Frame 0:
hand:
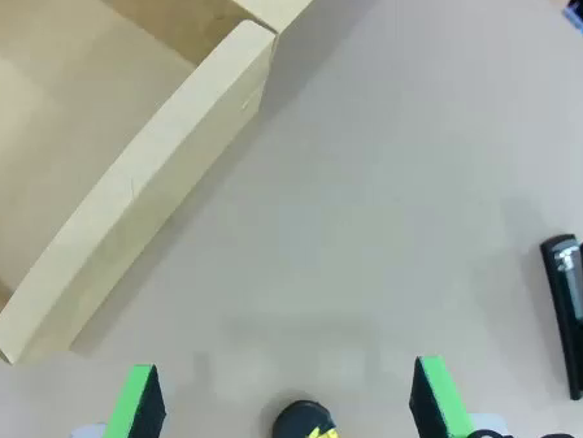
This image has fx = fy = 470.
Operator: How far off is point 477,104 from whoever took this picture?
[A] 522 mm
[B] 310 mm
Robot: B
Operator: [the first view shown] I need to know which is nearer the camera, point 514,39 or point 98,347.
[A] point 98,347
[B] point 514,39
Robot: A
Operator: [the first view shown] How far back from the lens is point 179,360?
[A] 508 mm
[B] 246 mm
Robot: B
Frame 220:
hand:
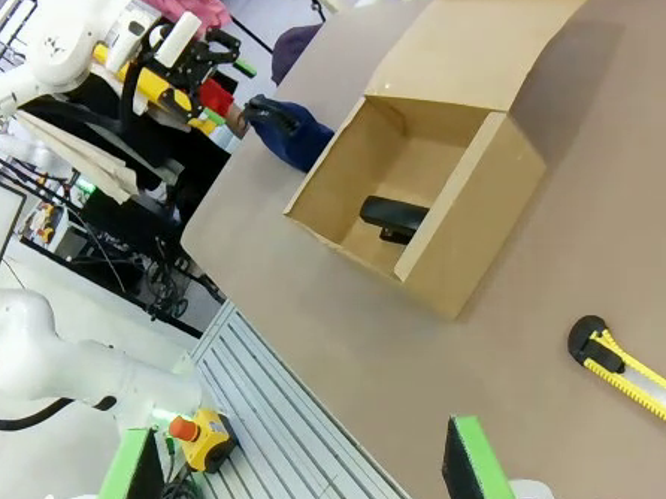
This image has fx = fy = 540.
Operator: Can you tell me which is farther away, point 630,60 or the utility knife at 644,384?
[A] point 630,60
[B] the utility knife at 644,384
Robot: A
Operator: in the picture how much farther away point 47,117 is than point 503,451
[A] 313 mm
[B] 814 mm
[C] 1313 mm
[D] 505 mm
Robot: C
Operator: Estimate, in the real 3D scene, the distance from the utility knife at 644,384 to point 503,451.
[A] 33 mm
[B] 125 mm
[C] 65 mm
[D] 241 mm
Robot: B
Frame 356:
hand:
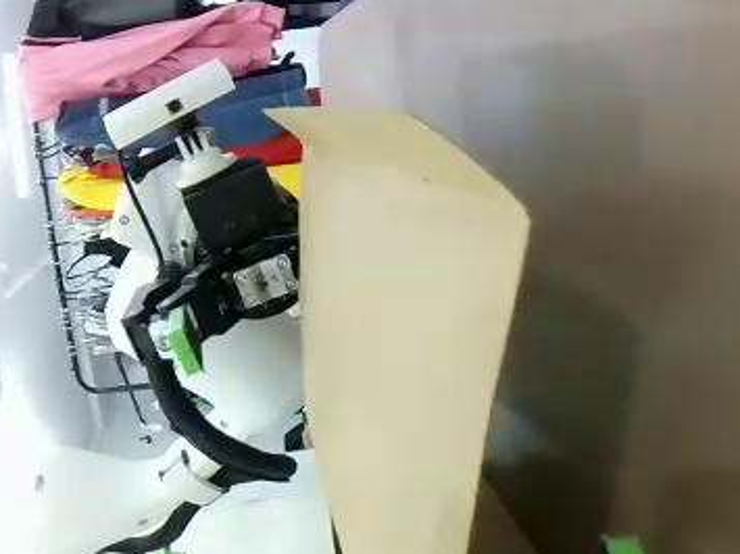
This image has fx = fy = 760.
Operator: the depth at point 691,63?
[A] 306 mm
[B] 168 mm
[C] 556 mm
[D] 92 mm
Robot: B
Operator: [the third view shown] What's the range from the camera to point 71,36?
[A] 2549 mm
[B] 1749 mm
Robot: B
